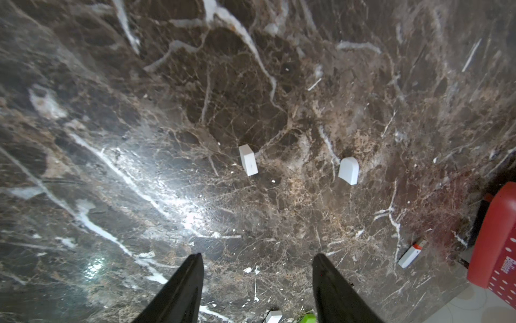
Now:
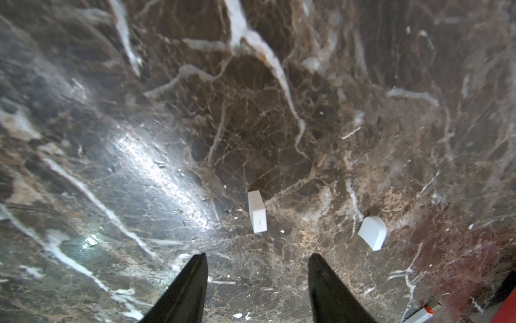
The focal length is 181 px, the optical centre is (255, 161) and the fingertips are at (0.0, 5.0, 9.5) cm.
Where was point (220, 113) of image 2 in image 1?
[206, 78]
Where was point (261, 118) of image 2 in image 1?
[240, 79]
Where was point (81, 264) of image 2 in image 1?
[106, 231]
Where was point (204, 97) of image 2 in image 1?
[191, 66]
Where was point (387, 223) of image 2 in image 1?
[361, 164]
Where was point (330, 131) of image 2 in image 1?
[297, 85]
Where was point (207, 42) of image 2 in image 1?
[187, 21]
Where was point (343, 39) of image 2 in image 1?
[293, 6]
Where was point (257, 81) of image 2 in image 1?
[231, 48]
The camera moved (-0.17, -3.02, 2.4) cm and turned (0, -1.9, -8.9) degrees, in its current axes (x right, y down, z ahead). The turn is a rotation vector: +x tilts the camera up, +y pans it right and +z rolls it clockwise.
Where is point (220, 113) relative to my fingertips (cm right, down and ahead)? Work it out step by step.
Match in image 1: (206, 78)
Lens distortion: small, but non-square pixels can throw off triangulation
Depth ≈ 9.1 cm
Right of the camera = (x - centre x) * depth / focal length = (220 - 255) * 9.1 / 181 = -1.8 cm
Down from the camera = (y - centre y) * depth / focal length = (113 - 161) * 9.1 / 181 = -2.4 cm
Offset = (right, down, depth) - fingertips = (-1.8, -2.4, 9.1) - (0.0, 5.0, 9.5) = (-1.8, -7.4, -0.4) cm
Would the fingertips close on that exact spot? no
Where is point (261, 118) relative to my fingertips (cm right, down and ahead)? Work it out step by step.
Match in image 1: (240, 79)
Lens distortion: small, but non-square pixels can throw off triangulation
Depth ≈ 9.7 cm
Right of the camera ≈ 0.3 cm
Down from the camera ≈ -2.1 cm
Offset = (right, down, depth) - fingertips = (0.3, -2.1, 9.7) - (0.0, 5.0, 9.5) = (0.3, -7.1, 0.2) cm
Would the fingertips close on that exact spot? no
